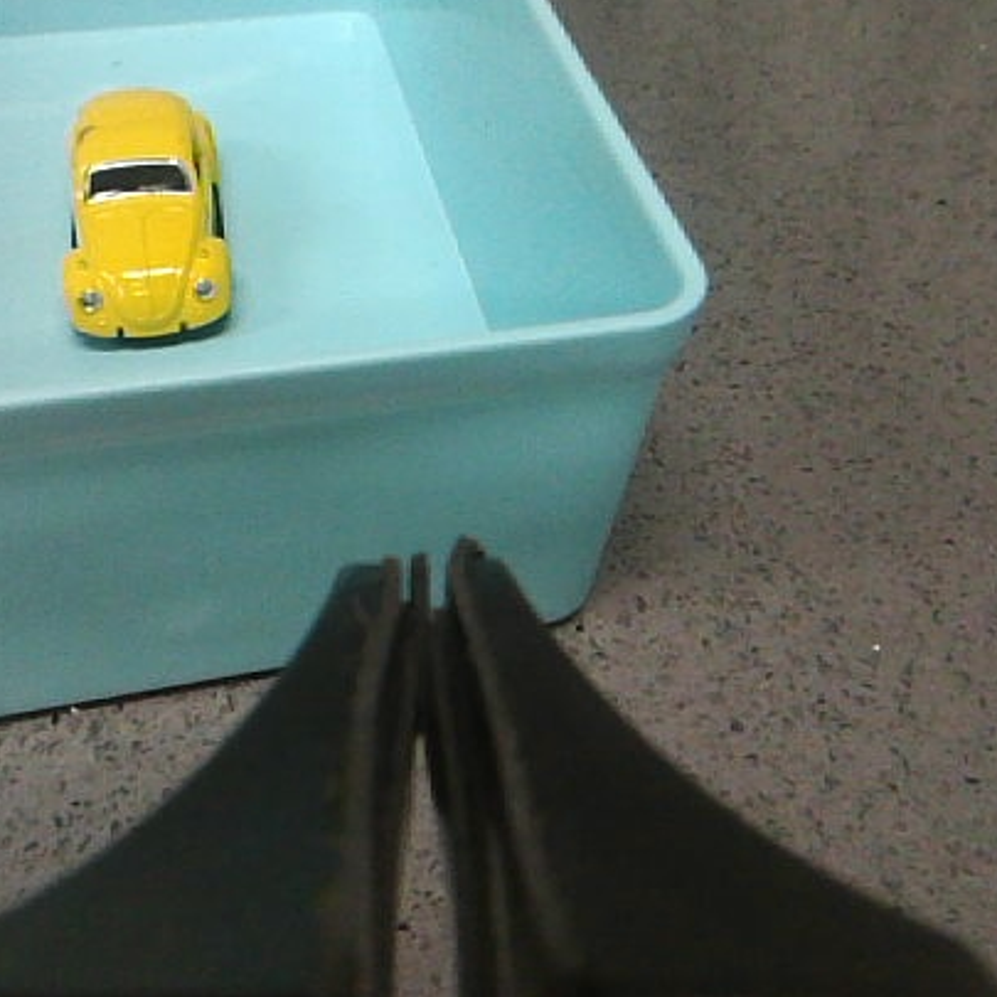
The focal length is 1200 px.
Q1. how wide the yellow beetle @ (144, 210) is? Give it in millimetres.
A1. 44 mm

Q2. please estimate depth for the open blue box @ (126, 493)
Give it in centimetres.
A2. 21.3 cm

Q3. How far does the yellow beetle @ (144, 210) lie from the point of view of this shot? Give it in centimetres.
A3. 34.0 cm

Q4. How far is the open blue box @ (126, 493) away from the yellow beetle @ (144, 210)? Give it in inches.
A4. 5.7 in

